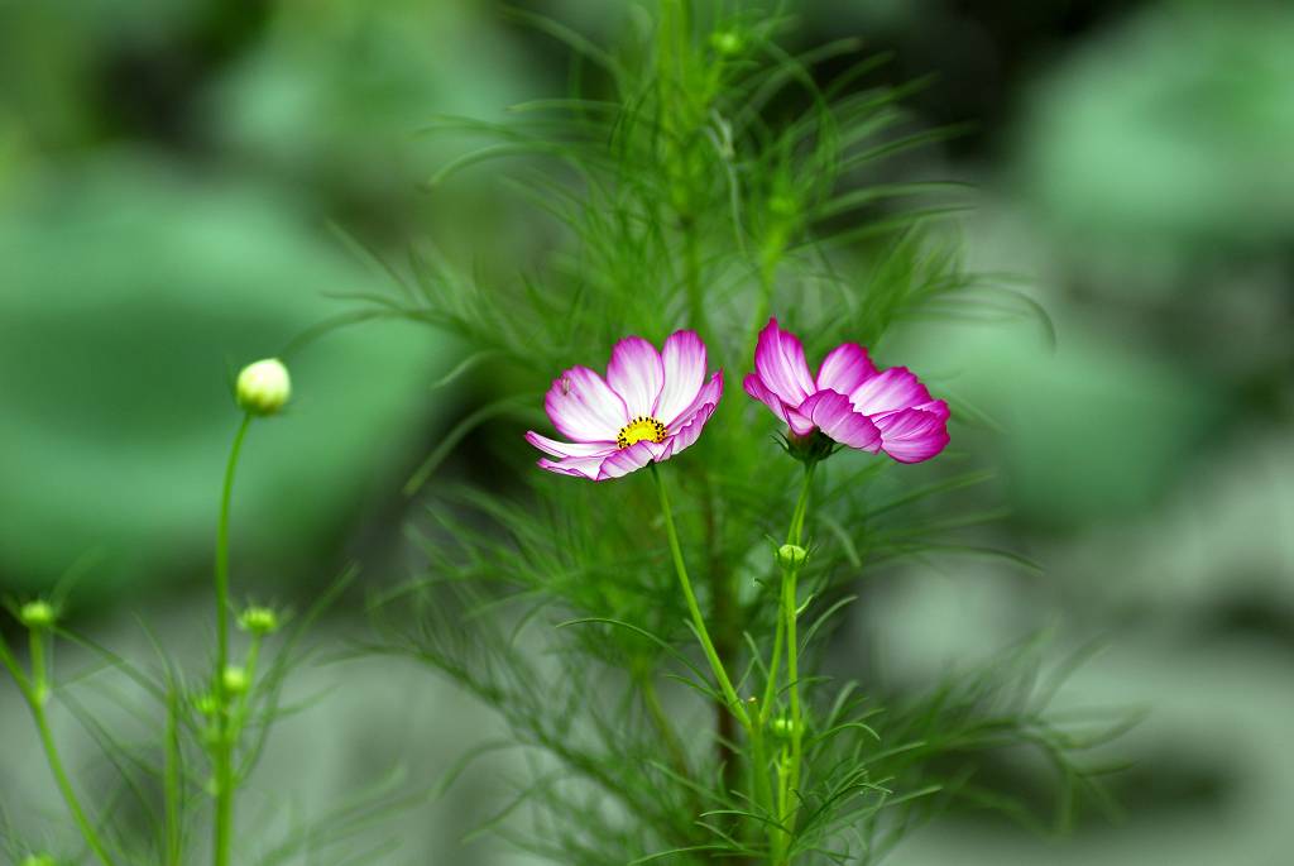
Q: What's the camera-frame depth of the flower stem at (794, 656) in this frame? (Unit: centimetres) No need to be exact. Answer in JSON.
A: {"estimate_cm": 86}
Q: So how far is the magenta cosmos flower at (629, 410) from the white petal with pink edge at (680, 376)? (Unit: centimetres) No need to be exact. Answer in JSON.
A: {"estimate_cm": 3}
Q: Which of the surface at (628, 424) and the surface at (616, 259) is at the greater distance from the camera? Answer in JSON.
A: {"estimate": "surface at (616, 259)"}
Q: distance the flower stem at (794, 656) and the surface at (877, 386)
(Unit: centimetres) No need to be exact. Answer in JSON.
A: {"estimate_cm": 10}
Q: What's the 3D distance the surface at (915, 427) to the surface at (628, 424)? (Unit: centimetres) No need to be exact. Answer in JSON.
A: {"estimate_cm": 11}
